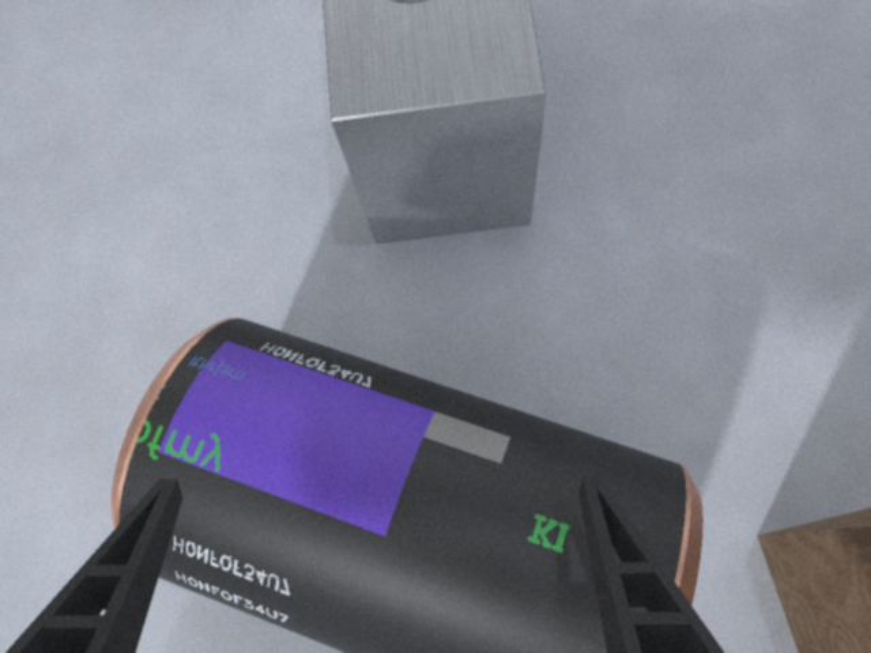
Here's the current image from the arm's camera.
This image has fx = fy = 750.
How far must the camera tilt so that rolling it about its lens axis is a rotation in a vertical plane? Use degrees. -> 72 deg.
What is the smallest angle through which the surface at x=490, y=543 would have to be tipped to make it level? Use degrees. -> 1 deg.
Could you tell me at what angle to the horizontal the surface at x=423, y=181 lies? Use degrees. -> 90 deg.
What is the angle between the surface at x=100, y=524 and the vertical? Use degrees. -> 90 deg.
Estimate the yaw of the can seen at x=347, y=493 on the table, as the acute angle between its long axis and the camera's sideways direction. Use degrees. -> 20 deg.
